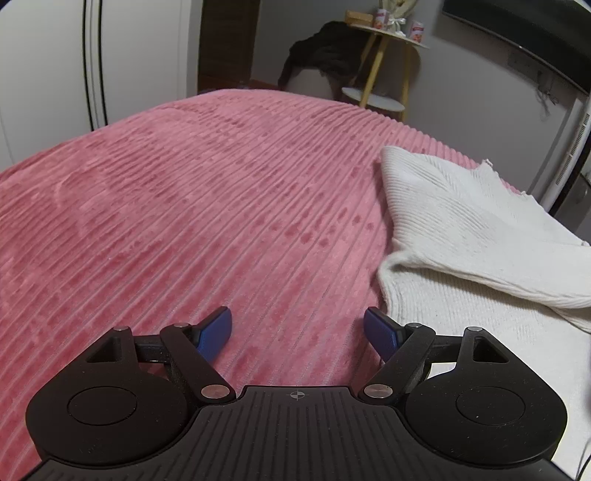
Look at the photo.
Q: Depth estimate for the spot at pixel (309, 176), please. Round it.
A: 26 cm
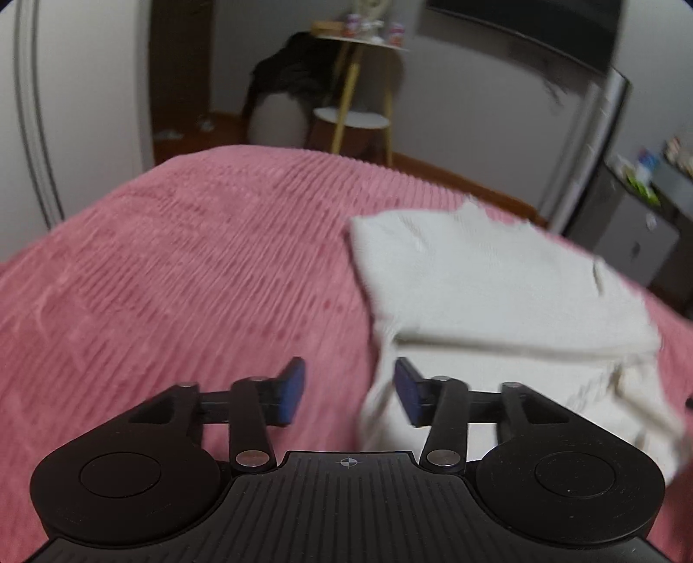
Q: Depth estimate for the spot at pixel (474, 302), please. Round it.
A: 29 cm
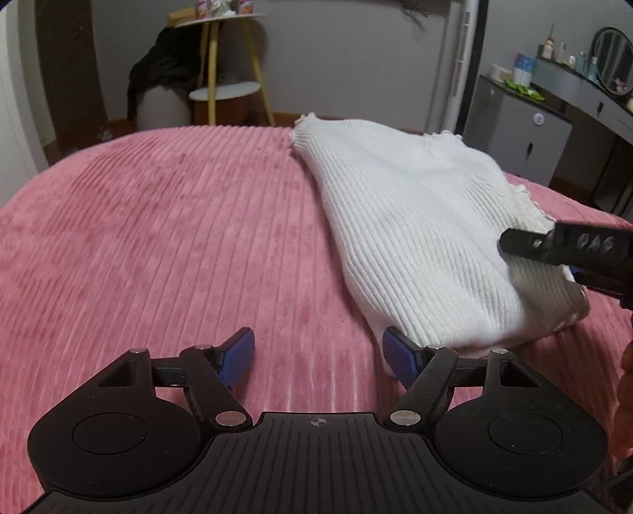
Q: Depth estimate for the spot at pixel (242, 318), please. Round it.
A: 19 cm
